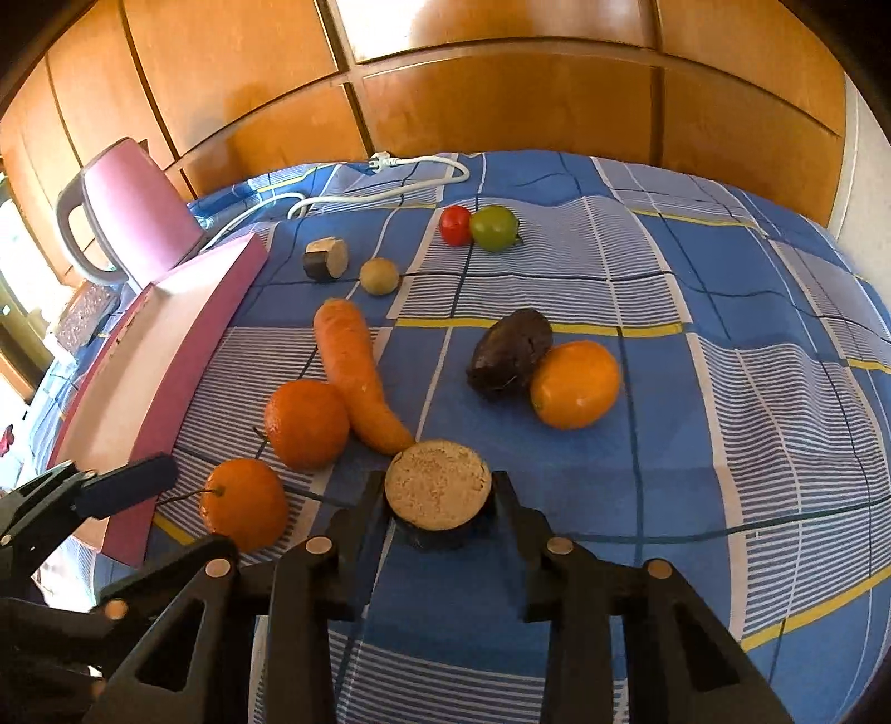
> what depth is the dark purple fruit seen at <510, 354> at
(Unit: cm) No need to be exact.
It's roughly 13cm from the lens.
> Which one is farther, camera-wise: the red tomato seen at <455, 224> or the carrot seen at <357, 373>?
I think the red tomato.
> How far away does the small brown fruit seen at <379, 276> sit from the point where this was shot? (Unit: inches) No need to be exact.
8in.
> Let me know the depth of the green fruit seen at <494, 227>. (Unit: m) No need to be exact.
Depth: 0.21m.
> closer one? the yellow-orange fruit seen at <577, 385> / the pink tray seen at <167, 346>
That would be the yellow-orange fruit.
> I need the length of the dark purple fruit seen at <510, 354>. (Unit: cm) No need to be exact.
It's 4cm long.
